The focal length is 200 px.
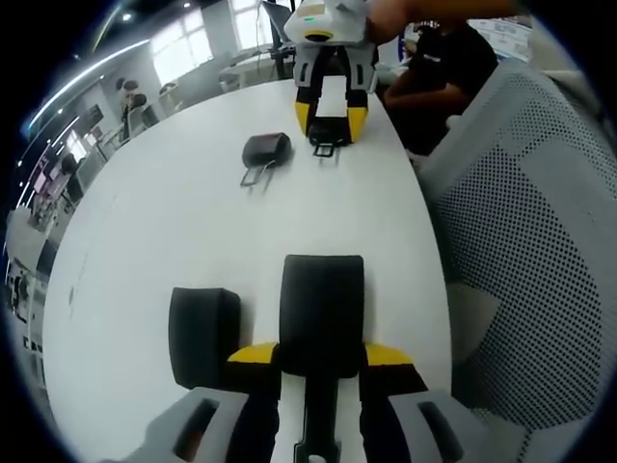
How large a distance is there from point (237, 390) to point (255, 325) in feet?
0.26

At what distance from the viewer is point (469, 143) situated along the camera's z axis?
134 millimetres

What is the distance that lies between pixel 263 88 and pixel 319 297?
1.865 ft

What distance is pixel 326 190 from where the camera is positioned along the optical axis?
19.5 centimetres

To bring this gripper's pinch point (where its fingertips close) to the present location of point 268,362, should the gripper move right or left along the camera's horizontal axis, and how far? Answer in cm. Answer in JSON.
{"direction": "left", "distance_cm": 2.6}

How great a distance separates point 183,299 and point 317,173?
0.17 meters

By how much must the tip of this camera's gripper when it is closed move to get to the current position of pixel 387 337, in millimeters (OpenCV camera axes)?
(45, 5, 10)

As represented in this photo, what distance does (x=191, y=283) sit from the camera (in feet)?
0.51

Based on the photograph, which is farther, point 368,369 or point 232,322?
point 232,322

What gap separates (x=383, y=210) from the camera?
0.585 ft

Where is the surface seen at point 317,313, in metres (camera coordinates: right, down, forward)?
(0.000, 0.037, 0.109)

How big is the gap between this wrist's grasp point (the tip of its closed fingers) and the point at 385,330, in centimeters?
4.6

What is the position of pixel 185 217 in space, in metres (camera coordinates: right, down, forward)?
(-0.147, -0.031, 0.195)

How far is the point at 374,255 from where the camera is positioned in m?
0.16

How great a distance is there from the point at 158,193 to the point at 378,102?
414mm

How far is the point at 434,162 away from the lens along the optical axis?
17.9cm

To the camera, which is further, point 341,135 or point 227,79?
point 227,79

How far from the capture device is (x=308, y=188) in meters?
0.20

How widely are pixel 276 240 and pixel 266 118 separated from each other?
254 millimetres

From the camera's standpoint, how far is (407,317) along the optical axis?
0.429 feet

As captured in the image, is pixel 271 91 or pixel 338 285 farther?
pixel 271 91

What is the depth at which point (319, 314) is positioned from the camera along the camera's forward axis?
108 mm

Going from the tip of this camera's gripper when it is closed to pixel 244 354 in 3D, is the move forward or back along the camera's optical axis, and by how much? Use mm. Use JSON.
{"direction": "back", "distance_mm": 28}

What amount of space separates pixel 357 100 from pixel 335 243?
0.550 ft

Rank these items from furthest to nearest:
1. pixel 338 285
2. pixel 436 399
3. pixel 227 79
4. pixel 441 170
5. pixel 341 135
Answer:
pixel 227 79
pixel 341 135
pixel 441 170
pixel 338 285
pixel 436 399

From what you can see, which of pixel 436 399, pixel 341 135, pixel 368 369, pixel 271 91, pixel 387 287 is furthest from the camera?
pixel 271 91

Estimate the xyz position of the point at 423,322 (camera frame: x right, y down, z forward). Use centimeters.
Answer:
(7.8, 5.6, 12.7)
